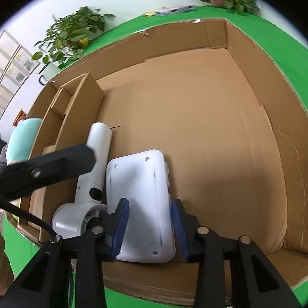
How far is the surface at (237, 130) to the cardboard divider at (73, 118)? Roughly is fine. Say it as you would aloud. Twenty-one centimetres
How far is the surface at (237, 114) to the cardboard box at (195, 123)? Roughly is fine. Say it as you would aloud. Six centimetres
How far is the surface at (154, 46) to the surface at (255, 89)? Roughly is fine. Say it as you would aloud. Twenty-one centimetres
How far is the surface at (235, 69) to the surface at (235, 208)? Roughly is fine. Say it as you would aloud. Twenty-two centimetres
In this picture, how far from the camera is the cardboard divider at (73, 118)? Roughly is fine. Say it as you would aloud. Eighteen centimetres
camera to the cardboard box at (195, 123) distance pls
Roughly is fine. Say it as you would aloud. Seventeen centimetres
Tell me how far into the scene the surface at (255, 89) sits, measured from the camera. Roughly is fine. Say it as you would aloud. Fifteen centimetres
depth of the surface at (237, 130)
Roughly is fine. Say it as you would aloud. Fifteen centimetres
